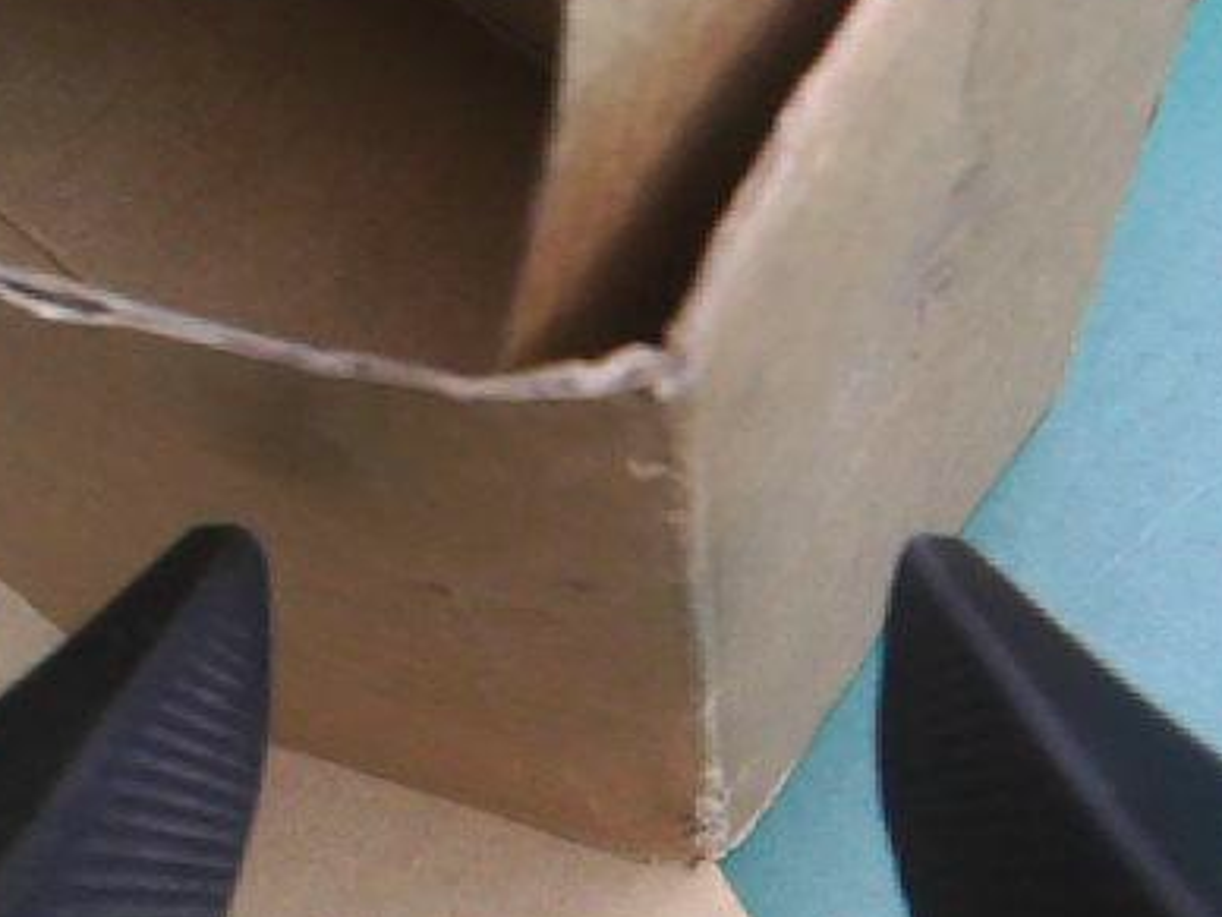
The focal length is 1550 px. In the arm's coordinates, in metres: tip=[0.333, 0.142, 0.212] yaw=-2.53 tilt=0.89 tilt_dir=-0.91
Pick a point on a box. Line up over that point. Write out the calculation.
Box: pixel (96, 203)
Spot straight below the gripper: (604, 892)
Offset right in the picture: about -0.100 m
Offset up in the picture: about 0.122 m
Picture right, in the arm's axes = (cos(yaw), sin(yaw)) = (cos(-2.53), sin(-2.53)) = (-0.819, -0.574)
Picture up, in the arm's axes = (-sin(yaw), cos(yaw)) = (0.574, -0.819)
Move = offset right * picture right + offset up * picture up = -0.100 * (-0.819, -0.574) + 0.122 * (0.574, -0.819) = (0.152, -0.043) m
Goal = tip + move = (0.333, 0.142) + (0.152, -0.043) = (0.485, 0.099) m
Length of the move = sqrt(0.152^2 + (-0.043)^2) = 0.158 m
Lined up to begin with (within 0.02 m)? 0.158 >= 0.02, so no
